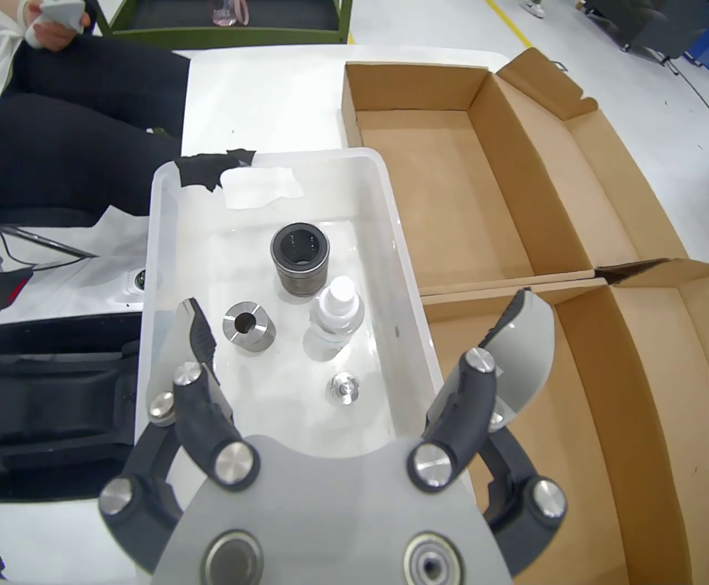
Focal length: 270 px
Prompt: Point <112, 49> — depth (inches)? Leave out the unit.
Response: 17.0

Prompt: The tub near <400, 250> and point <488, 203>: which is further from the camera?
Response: point <488, 203>

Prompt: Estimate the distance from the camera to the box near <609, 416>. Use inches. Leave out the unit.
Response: 9.7

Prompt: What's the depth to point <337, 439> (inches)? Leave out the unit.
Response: 9.6

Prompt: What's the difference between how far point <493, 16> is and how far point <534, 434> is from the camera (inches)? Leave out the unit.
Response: 58.7

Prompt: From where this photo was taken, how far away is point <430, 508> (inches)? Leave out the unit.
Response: 2.0

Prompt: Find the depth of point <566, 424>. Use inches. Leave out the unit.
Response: 10.2

